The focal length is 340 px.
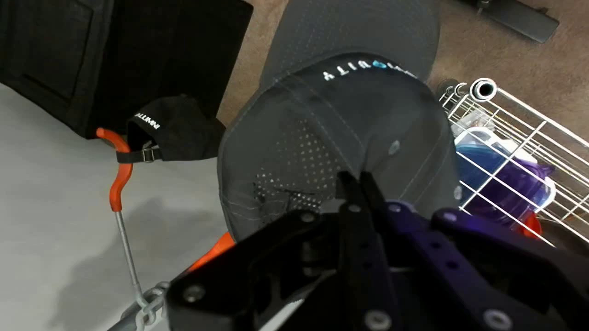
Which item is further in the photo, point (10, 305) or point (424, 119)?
point (10, 305)

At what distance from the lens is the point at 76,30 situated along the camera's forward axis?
37.58 inches

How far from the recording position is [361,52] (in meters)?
0.199

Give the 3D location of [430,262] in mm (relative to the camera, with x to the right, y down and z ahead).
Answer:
(36, 26, 91)

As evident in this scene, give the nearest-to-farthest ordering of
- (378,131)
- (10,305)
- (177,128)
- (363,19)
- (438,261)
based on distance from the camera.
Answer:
(438,261), (378,131), (363,19), (177,128), (10,305)

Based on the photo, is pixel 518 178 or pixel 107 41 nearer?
pixel 518 178

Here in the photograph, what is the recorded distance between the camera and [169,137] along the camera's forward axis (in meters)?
0.539

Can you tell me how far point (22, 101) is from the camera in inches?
50.77

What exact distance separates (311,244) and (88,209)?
102.9cm

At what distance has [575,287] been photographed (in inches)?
3.49

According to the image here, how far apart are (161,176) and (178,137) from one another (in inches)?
30.34

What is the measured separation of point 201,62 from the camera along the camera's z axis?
1.331 metres

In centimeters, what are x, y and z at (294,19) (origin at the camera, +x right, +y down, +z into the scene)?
(-0.1, -9.3, 21.4)

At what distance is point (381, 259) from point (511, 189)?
59.3 centimetres

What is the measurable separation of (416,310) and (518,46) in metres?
1.445

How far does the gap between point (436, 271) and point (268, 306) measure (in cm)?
5.0

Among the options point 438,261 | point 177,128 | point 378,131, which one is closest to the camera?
point 438,261

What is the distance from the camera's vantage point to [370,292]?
0.077 m

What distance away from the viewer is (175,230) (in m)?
1.030

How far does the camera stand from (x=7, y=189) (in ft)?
2.984

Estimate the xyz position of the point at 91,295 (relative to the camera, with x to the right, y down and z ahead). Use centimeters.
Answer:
(-44.7, 28.2, 73.5)

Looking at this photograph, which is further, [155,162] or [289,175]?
[155,162]

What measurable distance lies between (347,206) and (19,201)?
3.504 ft
